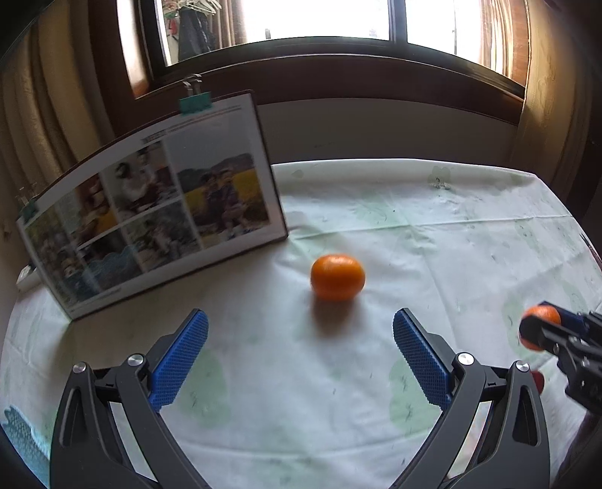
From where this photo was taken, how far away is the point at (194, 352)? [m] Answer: It's about 0.092 m away.
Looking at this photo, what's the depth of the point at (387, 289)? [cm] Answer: The depth is 17.9 cm.
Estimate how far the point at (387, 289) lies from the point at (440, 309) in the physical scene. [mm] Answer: Just about 50 mm.
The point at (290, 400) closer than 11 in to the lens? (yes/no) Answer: Yes
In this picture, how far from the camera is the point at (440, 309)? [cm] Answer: 15.9 cm from the camera.
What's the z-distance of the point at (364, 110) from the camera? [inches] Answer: It's roughly 19.0 in from the lens.
